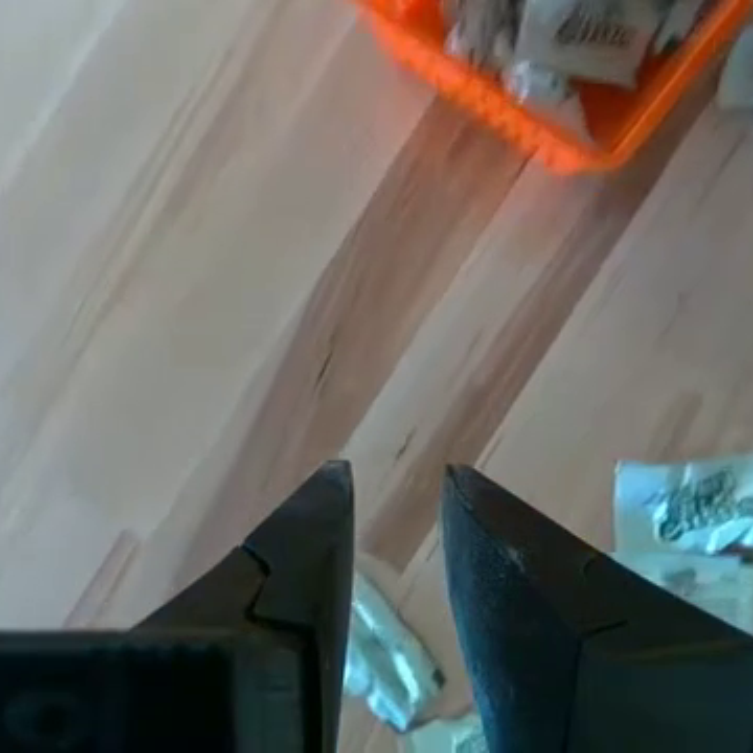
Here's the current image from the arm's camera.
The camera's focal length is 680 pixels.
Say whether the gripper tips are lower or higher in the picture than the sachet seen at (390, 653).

Higher

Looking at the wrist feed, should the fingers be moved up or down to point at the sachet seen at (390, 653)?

Down

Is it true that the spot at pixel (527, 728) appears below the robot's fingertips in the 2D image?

Yes

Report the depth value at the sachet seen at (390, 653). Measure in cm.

Roughly 25.0 centimeters

